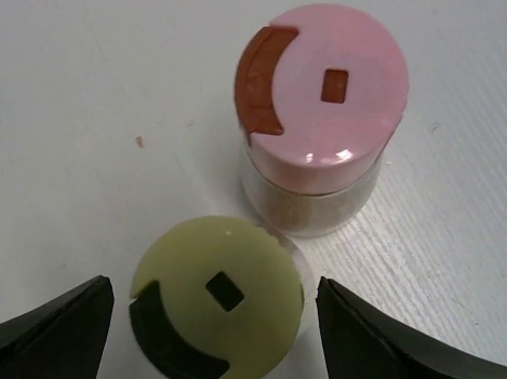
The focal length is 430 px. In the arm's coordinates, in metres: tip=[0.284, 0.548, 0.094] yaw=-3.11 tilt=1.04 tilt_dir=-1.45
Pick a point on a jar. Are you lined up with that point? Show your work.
Jar: pixel (321, 92)
Going straight down, the gripper lands at: (213, 288)
Gap right in the image ~ 0.036 m
Gap up in the image ~ 0.051 m
Image right, in the arm's axes = (cos(yaw), sin(yaw)) = (cos(-3.11), sin(-3.11)) = (-1.000, -0.032)
Image up, in the arm's axes = (-sin(yaw), cos(yaw)) = (0.032, -1.000)
Move = gap right * image right + gap up * image up = 0.036 * (-1.000, -0.032) + 0.051 * (0.032, -1.000) = (-0.034, -0.052) m
Goal = tip + move = (0.284, 0.548) + (-0.034, -0.052) = (0.250, 0.496) m
Distance to move = sqrt((-0.034)**2 + (-0.052)**2) = 0.062 m
Lined up (within 0.02 m)? 0.062 >= 0.02, so no
